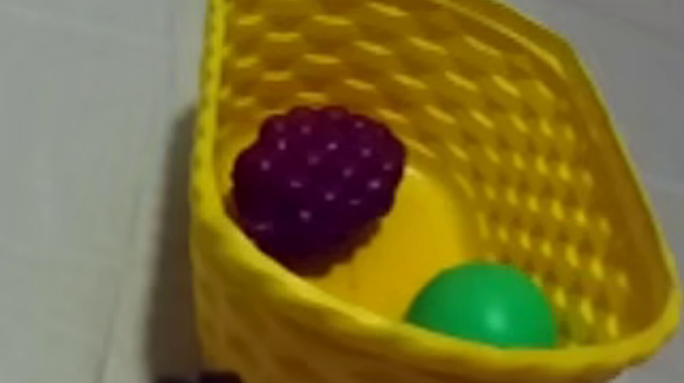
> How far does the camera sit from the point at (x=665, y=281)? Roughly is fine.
11 inches
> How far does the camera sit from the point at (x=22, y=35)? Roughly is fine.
17 inches
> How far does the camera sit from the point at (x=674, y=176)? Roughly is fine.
22 inches
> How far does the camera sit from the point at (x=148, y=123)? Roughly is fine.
16 inches
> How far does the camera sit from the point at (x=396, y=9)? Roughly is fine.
16 inches
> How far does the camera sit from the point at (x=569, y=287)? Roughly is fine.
14 inches
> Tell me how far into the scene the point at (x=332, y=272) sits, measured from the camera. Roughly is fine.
15 inches
